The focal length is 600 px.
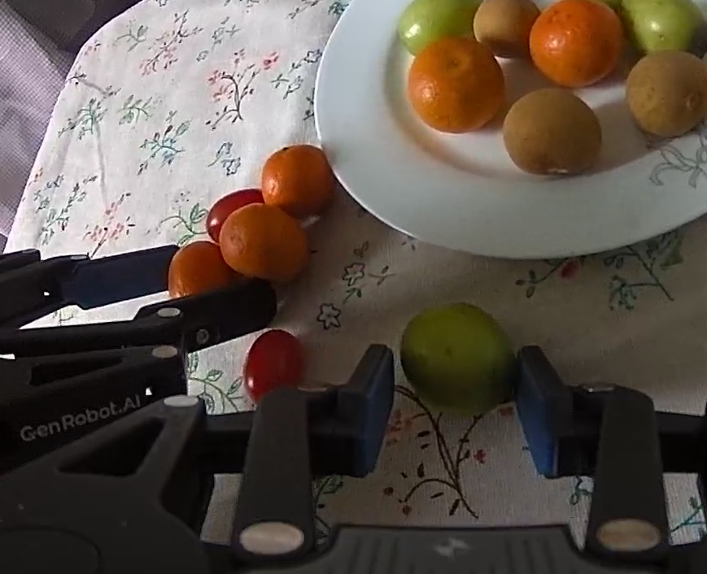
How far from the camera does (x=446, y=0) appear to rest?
0.213 meters

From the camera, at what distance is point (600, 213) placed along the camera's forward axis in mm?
166

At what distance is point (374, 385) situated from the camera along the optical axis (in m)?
0.119

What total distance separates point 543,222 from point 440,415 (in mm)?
65

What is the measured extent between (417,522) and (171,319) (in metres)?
0.094

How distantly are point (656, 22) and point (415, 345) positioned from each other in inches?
5.07

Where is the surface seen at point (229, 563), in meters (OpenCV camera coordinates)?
(-0.014, 0.030, 0.059)

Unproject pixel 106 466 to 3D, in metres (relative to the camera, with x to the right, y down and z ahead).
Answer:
(-0.036, 0.026, 0.080)

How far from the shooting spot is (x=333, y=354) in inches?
8.06

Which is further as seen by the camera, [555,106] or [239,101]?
[239,101]

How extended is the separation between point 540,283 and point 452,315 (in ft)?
0.151

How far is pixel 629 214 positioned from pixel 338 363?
105 mm

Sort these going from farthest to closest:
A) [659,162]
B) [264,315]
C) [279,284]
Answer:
[279,284]
[264,315]
[659,162]

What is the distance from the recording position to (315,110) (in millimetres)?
262

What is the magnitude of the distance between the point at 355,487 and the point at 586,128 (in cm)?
13.0

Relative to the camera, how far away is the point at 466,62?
0.620ft

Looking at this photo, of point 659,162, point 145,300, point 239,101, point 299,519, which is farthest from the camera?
point 239,101

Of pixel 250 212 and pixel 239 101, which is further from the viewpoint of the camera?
pixel 239 101

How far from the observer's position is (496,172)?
194mm

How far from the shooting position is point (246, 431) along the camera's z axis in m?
0.096

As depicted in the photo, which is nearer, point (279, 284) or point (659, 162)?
point (659, 162)

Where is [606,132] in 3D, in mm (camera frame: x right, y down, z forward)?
(82, -50, 182)

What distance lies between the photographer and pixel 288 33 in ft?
0.988
